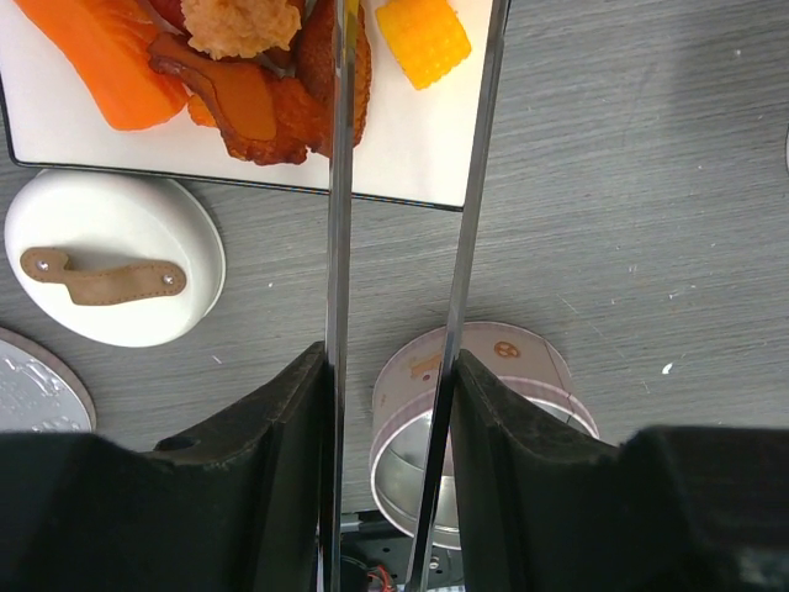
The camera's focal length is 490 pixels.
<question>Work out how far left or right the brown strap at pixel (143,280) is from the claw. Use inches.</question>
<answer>left by 5.0 inches</answer>
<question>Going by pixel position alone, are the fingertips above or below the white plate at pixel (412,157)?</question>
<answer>below</answer>
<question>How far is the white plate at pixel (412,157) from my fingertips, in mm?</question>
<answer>~113 millimeters</answer>
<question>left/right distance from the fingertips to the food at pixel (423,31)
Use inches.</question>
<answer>right by 0.5 inches</answer>
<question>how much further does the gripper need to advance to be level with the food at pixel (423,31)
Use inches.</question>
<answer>~4.4 inches</answer>
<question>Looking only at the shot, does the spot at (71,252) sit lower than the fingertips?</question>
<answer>no</answer>
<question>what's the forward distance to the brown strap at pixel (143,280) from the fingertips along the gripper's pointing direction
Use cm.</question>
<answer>~8.1 centimeters</answer>
